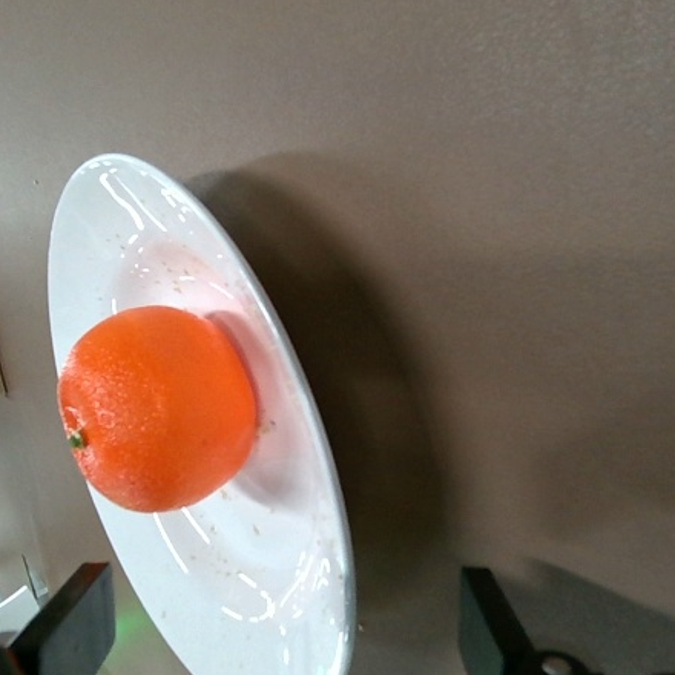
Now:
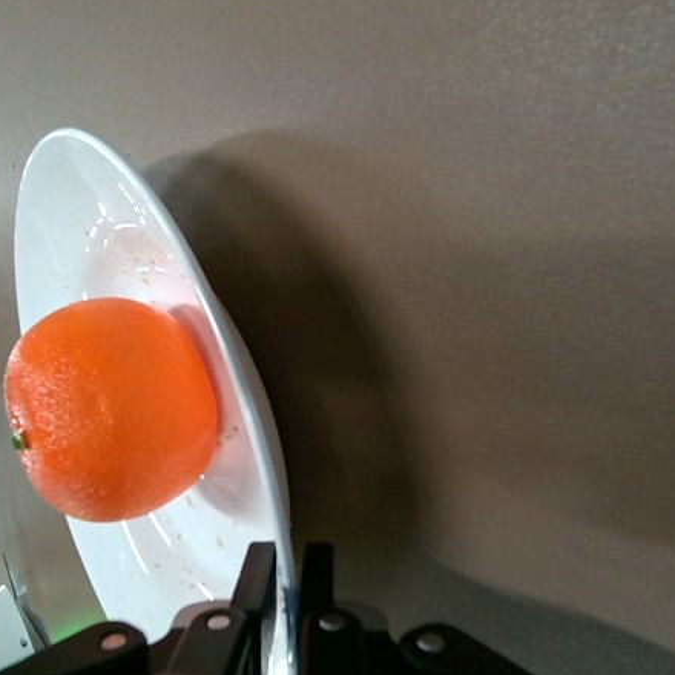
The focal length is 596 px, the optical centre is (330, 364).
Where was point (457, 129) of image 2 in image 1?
[454, 153]
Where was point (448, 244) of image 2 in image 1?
[448, 252]
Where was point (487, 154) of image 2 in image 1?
[479, 174]
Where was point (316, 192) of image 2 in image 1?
[331, 207]
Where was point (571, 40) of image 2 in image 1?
[547, 81]
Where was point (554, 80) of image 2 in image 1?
[534, 113]
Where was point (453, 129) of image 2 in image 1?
[450, 153]
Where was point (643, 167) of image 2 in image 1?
[609, 186]
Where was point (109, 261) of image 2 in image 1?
[137, 271]
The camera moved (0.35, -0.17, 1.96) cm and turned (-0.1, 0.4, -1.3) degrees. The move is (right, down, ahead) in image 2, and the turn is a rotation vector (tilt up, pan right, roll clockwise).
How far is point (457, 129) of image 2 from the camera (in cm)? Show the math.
Same point in image 1: (454, 153)
Lens distortion: small
Corrected for the turn = (454, 153) rotated by (0.1, -0.4, 1.3) degrees = (454, 155)
Parallax in y = 155 − 129 = 26 px
Pixels from centre = 155 − 364 = -209 px
Depth = (focal length × move down − pixels from centre × move ahead) ÷ parallax = (596 × (-0.17) − (-209) × 1.96) ÷ 26 = (-101.32 − (-409.64)) ÷ 26 = 308.32 ÷ 26 = 11.9 cm
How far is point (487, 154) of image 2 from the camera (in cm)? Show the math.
Same point in image 1: (479, 174)
Lens distortion: small
Corrected for the turn = (479, 174) rotated by (0.1, -0.4, 1.3) degrees = (479, 177)
Parallax in y = 177 − 154 = 23 px
Pixels from centre = 177 − 364 = -187 px
Depth = (focal length × move down − pixels from centre × move ahead) ÷ parallax = (596 × (-0.17) − (-187) × 1.96) ÷ 23 = (-101.32 − (-366.52)) ÷ 23 = 265.2 ÷ 23 = 11.5 cm
